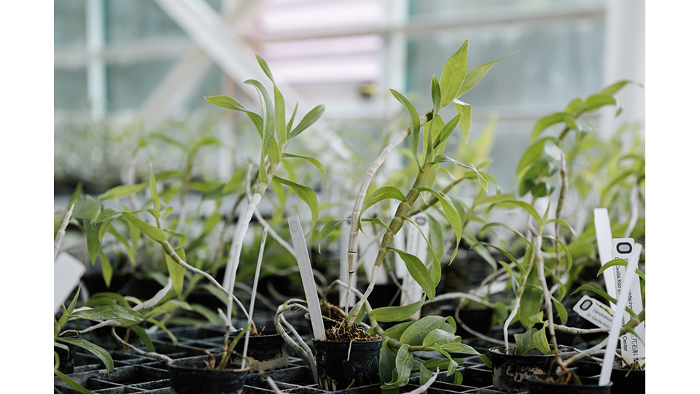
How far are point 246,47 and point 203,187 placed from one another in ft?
15.3

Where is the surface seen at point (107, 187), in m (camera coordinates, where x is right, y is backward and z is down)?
(-1.11, -2.61, -0.04)

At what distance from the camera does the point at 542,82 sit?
4.41m

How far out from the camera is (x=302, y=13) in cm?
545

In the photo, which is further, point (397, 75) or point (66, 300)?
point (397, 75)

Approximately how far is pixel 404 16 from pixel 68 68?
3633 millimetres

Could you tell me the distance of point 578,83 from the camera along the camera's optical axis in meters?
4.27

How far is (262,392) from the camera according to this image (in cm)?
58

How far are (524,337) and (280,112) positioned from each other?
346mm

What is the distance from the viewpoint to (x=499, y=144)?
4559 mm

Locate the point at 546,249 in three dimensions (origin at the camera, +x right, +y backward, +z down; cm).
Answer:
(38, -110, 10)

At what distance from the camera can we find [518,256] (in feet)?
4.78

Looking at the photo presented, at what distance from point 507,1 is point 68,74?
4485 mm

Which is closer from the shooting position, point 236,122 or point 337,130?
point 337,130

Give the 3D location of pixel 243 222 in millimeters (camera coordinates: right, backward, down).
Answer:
(-103, -553, 24)

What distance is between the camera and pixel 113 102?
6.07 metres

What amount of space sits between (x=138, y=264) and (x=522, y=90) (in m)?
3.87

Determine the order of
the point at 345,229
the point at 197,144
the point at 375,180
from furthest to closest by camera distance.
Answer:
the point at 375,180
the point at 197,144
the point at 345,229

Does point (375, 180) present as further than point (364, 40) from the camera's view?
No

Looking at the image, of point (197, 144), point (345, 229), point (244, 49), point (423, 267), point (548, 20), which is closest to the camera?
point (423, 267)

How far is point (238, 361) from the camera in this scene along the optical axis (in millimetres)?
566

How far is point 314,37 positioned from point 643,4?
3.43m

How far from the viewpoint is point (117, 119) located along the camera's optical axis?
5527mm
